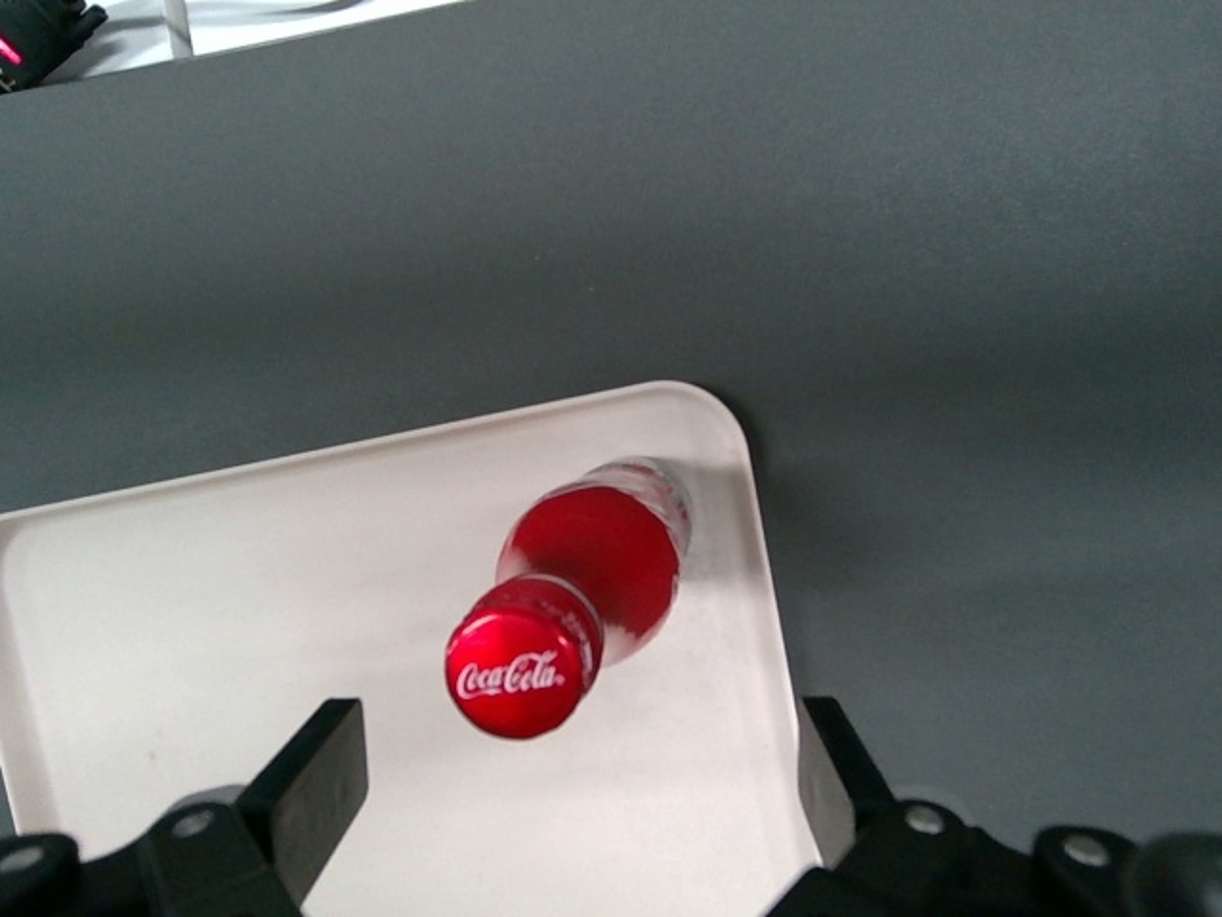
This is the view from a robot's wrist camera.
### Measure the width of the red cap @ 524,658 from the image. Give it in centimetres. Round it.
Just about 3 cm.

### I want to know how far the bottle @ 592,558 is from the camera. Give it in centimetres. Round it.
That's 18 cm.

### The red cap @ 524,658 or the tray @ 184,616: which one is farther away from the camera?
The tray, by depth.

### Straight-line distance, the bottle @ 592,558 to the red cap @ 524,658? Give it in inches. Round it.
Close to 2 in.

